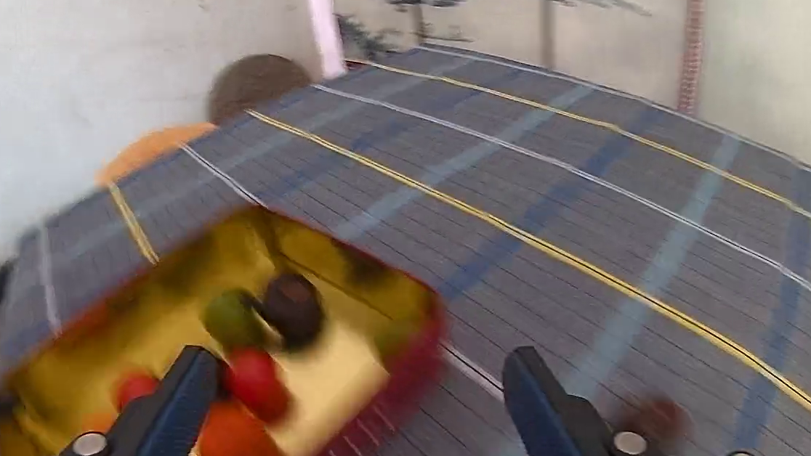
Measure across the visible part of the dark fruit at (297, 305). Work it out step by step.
Real size ≈ 3.5 cm
Endpoints: (272, 326), (317, 290)
Apparent size = √((317 - 272)² + (326 - 290)²) = 58 px
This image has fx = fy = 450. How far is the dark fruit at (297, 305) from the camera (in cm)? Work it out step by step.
Depth = focal length × real size / apparent size = 450 × 3.5 / 58 = 27.2 cm
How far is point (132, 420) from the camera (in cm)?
7.7
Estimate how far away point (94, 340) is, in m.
0.252
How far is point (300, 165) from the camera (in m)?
0.448
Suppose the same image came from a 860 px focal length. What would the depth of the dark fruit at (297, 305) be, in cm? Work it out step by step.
Depth = focal length × real size / apparent size = 860 × 3.5 / 58 = 51.9 cm
